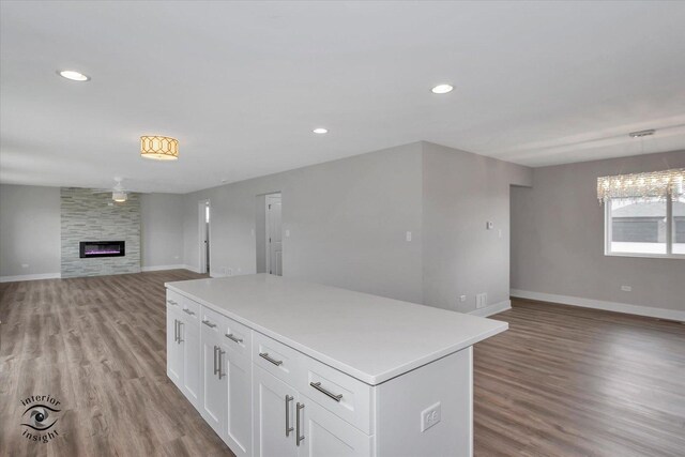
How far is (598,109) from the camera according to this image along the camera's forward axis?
10.6 ft

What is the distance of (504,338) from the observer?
166 inches

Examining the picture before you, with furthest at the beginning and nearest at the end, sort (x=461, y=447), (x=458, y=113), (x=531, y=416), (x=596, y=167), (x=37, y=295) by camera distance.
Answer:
(x=37, y=295)
(x=596, y=167)
(x=458, y=113)
(x=531, y=416)
(x=461, y=447)

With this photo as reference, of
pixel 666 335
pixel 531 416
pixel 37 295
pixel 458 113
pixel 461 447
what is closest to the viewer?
pixel 461 447

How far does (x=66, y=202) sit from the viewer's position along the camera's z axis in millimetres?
9305

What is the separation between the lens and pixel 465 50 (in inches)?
82.5

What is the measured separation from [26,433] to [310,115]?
3194 mm

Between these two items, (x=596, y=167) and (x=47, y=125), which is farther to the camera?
(x=596, y=167)

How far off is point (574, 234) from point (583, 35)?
494 centimetres

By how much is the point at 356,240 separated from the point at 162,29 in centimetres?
368

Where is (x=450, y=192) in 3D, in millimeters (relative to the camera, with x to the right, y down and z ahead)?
(1440, -487, 4664)

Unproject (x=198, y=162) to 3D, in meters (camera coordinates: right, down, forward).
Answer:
(-2.32, -1.07, 5.62)

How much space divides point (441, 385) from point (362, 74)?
1.98 meters

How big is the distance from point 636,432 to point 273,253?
6723 mm

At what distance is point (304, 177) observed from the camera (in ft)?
20.0

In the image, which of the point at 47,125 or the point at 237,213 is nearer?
the point at 47,125

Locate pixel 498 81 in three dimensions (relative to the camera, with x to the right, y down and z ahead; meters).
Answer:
(1.15, -1.08, 2.57)

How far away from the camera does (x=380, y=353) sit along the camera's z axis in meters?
1.36

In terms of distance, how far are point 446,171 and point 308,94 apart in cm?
250

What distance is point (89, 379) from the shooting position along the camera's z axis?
10.3ft

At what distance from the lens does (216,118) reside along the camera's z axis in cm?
334

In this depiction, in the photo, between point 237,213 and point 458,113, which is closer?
point 458,113

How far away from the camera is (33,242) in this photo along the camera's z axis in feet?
29.5
